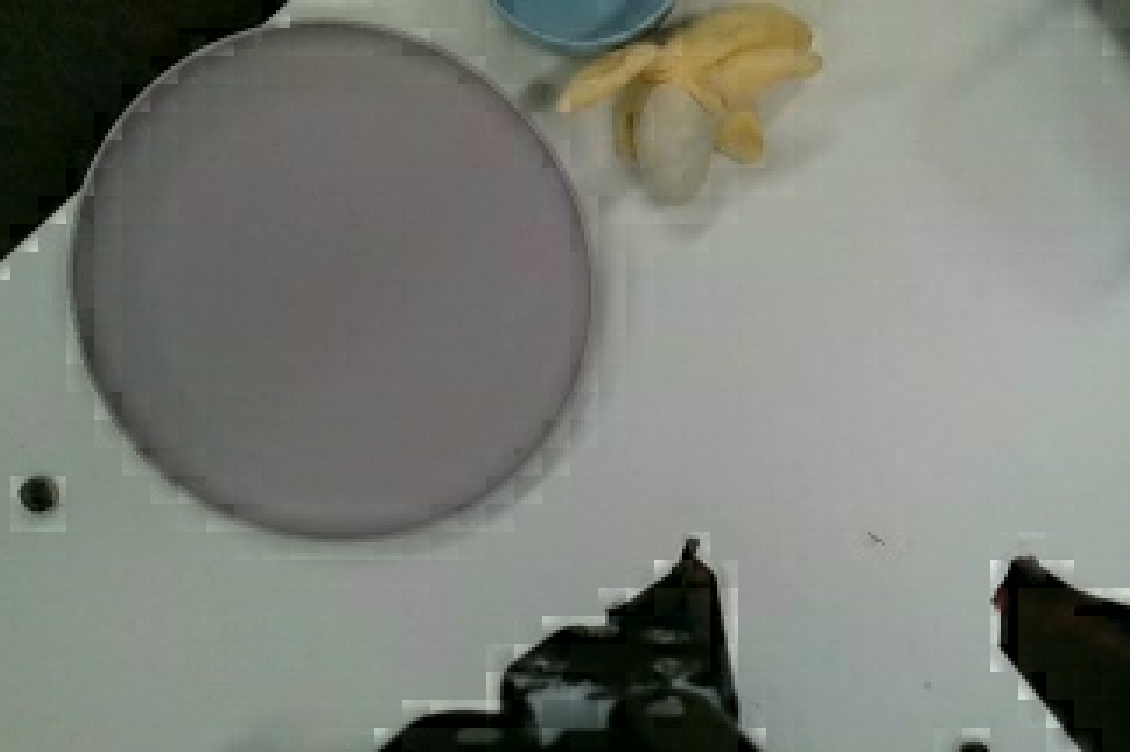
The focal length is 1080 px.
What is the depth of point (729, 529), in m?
0.537
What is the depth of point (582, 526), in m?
0.539
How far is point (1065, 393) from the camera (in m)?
0.537
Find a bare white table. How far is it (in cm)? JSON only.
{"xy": [876, 348], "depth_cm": 54.2}
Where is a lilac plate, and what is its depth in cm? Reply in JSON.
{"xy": [334, 274], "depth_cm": 51.9}
